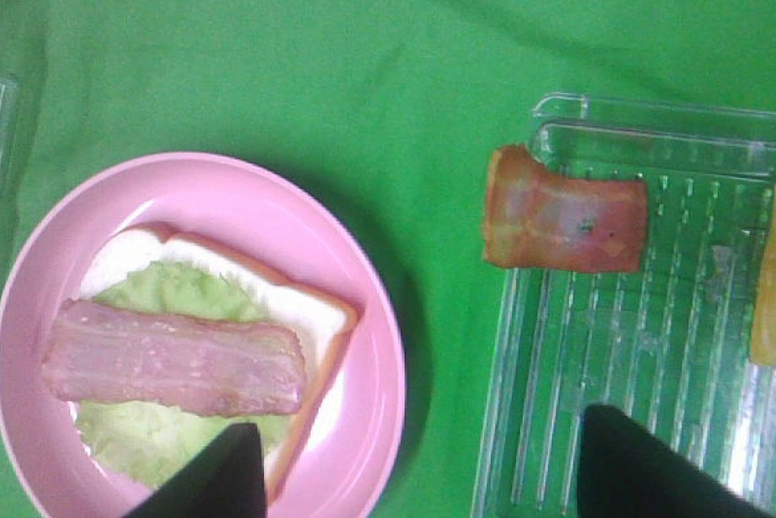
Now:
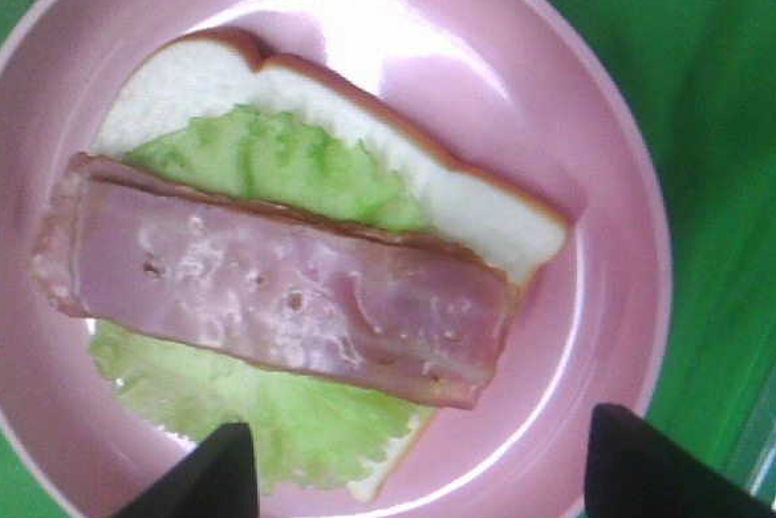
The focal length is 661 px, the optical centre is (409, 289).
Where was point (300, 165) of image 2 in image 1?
[188, 291]
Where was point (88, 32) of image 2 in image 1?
[73, 233]
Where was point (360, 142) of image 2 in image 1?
[220, 275]
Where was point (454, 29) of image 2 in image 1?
[277, 207]
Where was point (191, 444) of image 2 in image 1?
[143, 488]
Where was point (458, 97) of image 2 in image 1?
[286, 243]
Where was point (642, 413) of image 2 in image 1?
[402, 419]
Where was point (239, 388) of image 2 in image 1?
[165, 438]
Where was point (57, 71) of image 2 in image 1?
[56, 256]
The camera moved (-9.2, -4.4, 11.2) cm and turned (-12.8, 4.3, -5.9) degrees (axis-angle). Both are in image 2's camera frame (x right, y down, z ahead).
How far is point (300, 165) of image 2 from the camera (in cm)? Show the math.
In image 1: (188, 291)
Lens distortion: small
Corrected for the turn = (188, 291) rotated by (12.8, -4.3, 5.9) degrees = (133, 112)
Shift in x = 133 - 300 = -167 px
Pixels from centre = 133 - 409 = -276 px
Depth = (focal length * move right - pixels from centre * move ahead) / shift = (661 * (-9.2) - (-276) * 11.2) / (-167) = (-6081.2 - (-3091.2)) / (-167) = -2990 / (-167) = 17.9 cm
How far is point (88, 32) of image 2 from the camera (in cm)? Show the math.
In image 1: (73, 233)
Lens distortion: small
Corrected for the turn = (73, 233) rotated by (12.8, -4.3, 5.9) degrees = (4, 32)
Shift in x = 4 - 88 = -84 px
Pixels from centre = 4 - 409 = -405 px
Depth = (focal length * move right - pixels from centre * move ahead) / shift = (661 * (-9.2) - (-405) * 11.2) / (-84) = (-6081.2 - (-4536)) / (-84) = -1545.2 / (-84) = 18.4 cm
